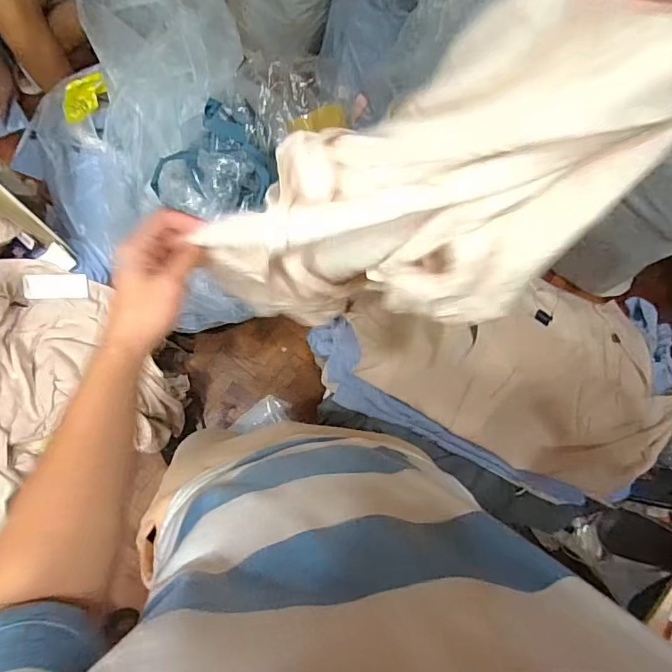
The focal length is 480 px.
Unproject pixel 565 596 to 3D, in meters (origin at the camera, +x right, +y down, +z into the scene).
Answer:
(0.120, 0.137, 0.249)

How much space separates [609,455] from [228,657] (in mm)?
759

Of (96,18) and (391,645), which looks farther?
(96,18)

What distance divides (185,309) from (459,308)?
77.0 cm

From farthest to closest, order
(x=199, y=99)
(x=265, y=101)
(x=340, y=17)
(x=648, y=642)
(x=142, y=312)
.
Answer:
(x=340, y=17), (x=199, y=99), (x=265, y=101), (x=142, y=312), (x=648, y=642)

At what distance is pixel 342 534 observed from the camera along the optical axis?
320 millimetres

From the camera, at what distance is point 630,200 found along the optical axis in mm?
1195

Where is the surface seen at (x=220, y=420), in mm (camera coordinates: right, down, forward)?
(-331, 243, 1322)

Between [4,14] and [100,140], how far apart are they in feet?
1.253

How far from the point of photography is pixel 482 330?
2.687 ft

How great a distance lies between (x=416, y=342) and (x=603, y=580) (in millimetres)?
957

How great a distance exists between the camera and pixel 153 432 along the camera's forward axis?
0.968 metres

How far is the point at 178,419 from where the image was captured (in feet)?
3.565

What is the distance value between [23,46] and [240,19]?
24.18 inches

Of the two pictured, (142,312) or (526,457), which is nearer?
(142,312)

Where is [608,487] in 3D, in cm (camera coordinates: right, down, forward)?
(44.9, 25.4, 80.3)

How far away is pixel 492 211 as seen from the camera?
0.920 feet

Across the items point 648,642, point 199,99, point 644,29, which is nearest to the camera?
point 644,29

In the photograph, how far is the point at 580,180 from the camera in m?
0.262

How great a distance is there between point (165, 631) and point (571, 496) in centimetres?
77.1

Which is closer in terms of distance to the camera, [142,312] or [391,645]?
[391,645]

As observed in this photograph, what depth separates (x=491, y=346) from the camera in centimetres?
82.0

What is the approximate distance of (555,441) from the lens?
81.7 cm
